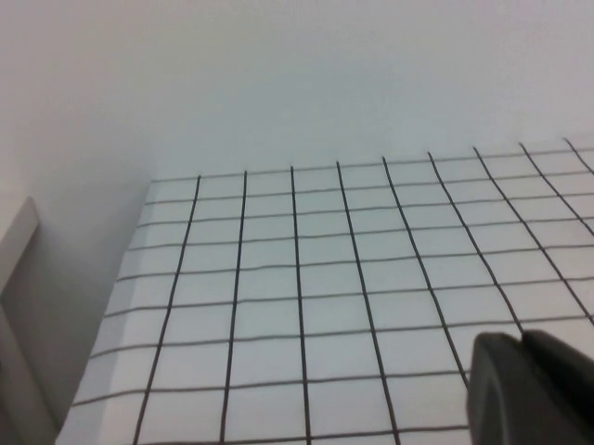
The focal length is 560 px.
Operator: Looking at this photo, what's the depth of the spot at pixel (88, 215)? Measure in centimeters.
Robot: Close to 67.0 cm.
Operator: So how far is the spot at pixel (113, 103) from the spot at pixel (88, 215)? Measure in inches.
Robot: About 5.7 in apart.
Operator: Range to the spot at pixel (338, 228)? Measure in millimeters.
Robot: Depth: 579 mm.
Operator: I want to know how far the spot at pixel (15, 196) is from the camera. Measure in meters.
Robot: About 0.647 m.
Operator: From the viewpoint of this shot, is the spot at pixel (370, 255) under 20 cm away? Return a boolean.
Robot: False
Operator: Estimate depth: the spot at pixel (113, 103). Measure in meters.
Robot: I'd say 0.601 m.
